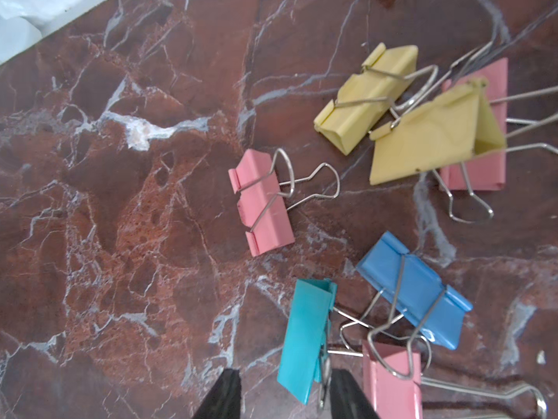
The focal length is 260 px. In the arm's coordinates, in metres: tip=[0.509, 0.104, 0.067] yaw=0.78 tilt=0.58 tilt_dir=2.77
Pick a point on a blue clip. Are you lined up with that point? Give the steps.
Blue clip: at (423, 287)
Spot straight below the gripper: (300, 350)
Error right in the picture ~ 0.056 m
Error up in the picture ~ 0.028 m
Picture right, in the arm's axes = (cos(yaw), sin(yaw)) = (cos(0.78), sin(0.78)) = (0.711, 0.703)
Picture up, in the arm's axes = (-sin(yaw), cos(yaw)) = (-0.703, 0.711)
Move = error right * picture right + error up * picture up = 0.056 * (0.711, 0.703) + 0.028 * (-0.703, 0.711) = (0.020, 0.059) m
Goal = tip + move = (0.509, 0.104) + (0.020, 0.059) = (0.529, 0.163) m
Length of the move = sqrt(0.020**2 + 0.059**2) = 0.062 m
Lined up (within 0.02 m)? 0.062 >= 0.02, so no
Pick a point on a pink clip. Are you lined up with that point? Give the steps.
Pink clip: at (270, 235)
Spot straight below the gripper: (300, 350)
Error right in the picture ~ -0.019 m
Error up in the picture ~ 0.051 m
Picture right, in the arm's axes = (cos(yaw), sin(yaw)) = (cos(0.78), sin(0.78)) = (0.711, 0.703)
Picture up, in the arm's axes = (-sin(yaw), cos(yaw)) = (-0.703, 0.711)
Move = error right * picture right + error up * picture up = -0.019 * (0.711, 0.703) + 0.051 * (-0.703, 0.711) = (-0.049, 0.023) m
Goal = tip + move = (0.509, 0.104) + (-0.049, 0.023) = (0.460, 0.127) m
Length of the move = sqrt((-0.049)**2 + 0.023**2) = 0.054 m
Lined up (within 0.02 m)? 0.054 >= 0.02, so no
